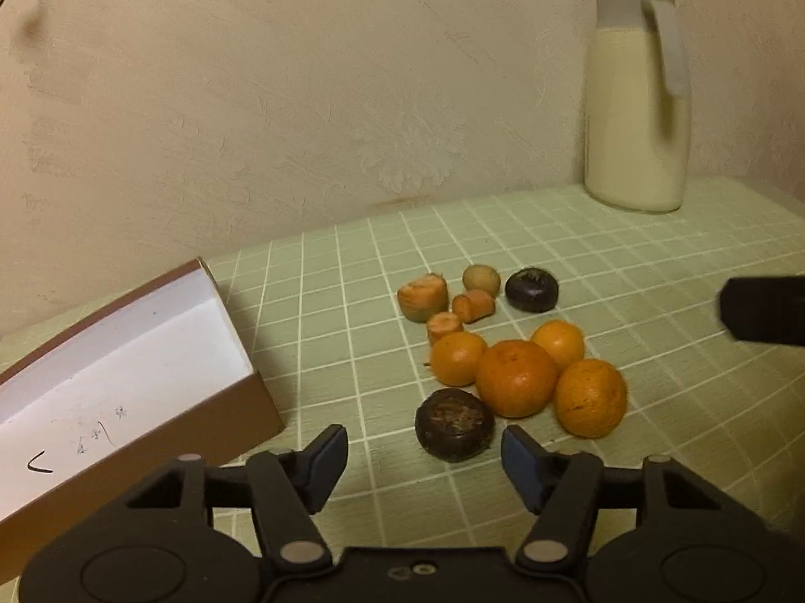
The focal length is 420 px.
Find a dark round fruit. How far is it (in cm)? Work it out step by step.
Position in the image: (454, 425)
Edge pixels: (418, 408), (490, 444)
Span in the image = √((490 - 418)² + (444 - 408)²) = 80 px
True span ≈ 4.0 cm
Distance from the camera = focal length · true span / span in the image = 420 · 4.0 / 80 = 21.0 cm
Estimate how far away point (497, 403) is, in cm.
21.0
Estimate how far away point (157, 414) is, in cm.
24.4
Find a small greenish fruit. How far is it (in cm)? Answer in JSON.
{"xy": [482, 279], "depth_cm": 29.8}
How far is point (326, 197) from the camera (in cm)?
46.8
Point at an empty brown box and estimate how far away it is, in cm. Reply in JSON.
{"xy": [114, 381], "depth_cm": 27.9}
